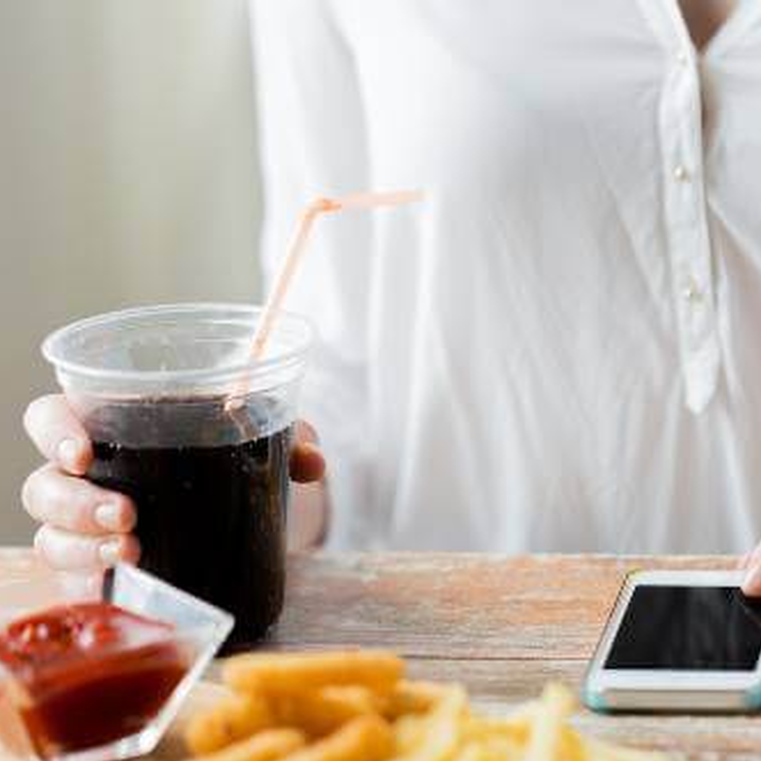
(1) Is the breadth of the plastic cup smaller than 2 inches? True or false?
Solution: False
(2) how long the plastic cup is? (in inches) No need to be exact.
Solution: 5 inches
